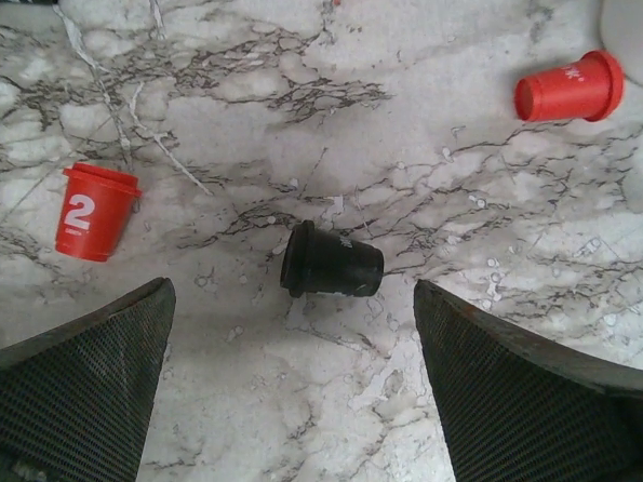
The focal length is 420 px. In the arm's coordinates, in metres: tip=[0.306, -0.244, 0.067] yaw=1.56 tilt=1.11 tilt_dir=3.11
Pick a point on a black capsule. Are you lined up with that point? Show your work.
Black capsule: pixel (330, 262)
Going straight down, the gripper lands at: (277, 303)
Error right in the picture ≈ 0.022 m
Error up in the picture ≈ 0.016 m
Picture right, in the arm's axes = (cos(yaw), sin(yaw)) = (cos(1.56), sin(1.56)) = (0.011, 1.000)
Picture up, in the arm's axes = (-sin(yaw), cos(yaw)) = (-1.000, 0.011)
Move = error right × picture right + error up × picture up = 0.022 × (0.011, 1.000) + 0.016 × (-1.000, 0.011) = (-0.016, 0.022) m
Target = tip + move = (0.306, -0.244) + (-0.016, 0.022) = (0.290, -0.222) m
Distance to move = √((-0.016)² + 0.022²) = 0.027 m
Lined up (within 0.02 m)? 0.027 ≥ 0.02, so no
